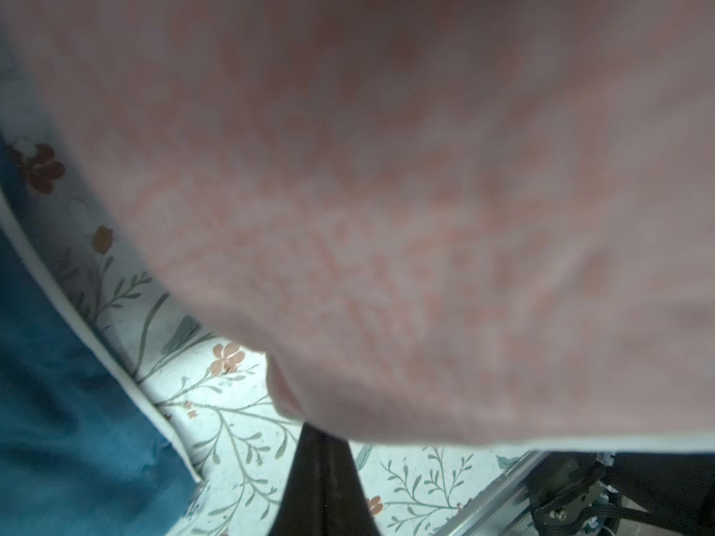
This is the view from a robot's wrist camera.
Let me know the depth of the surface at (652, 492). Depth: 10.0 inches.
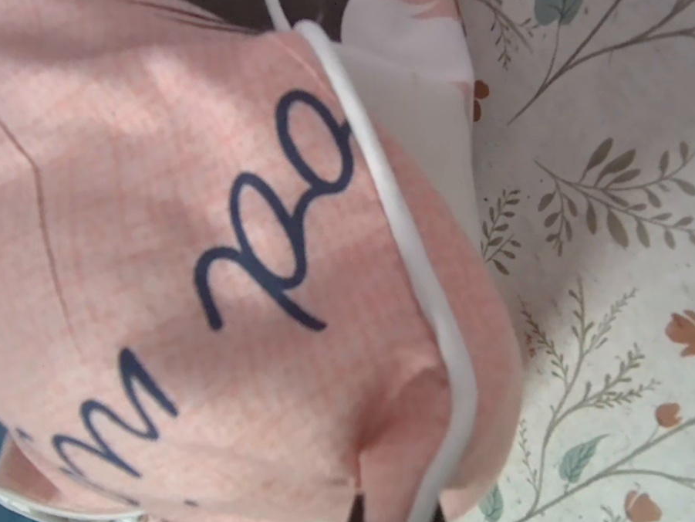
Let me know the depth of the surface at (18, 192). Depth: 4.2 inches.
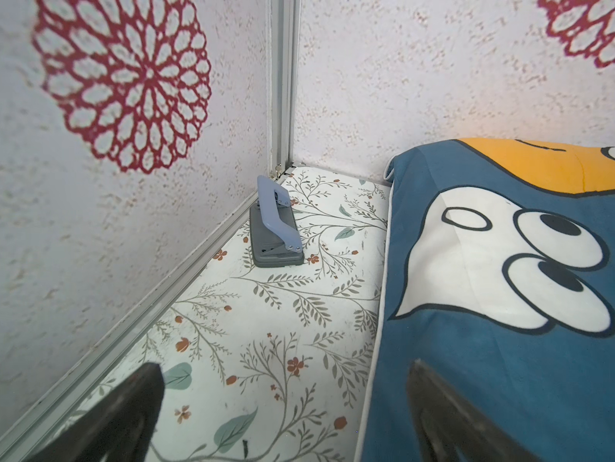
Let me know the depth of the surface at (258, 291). Depth: 10.3 inches.
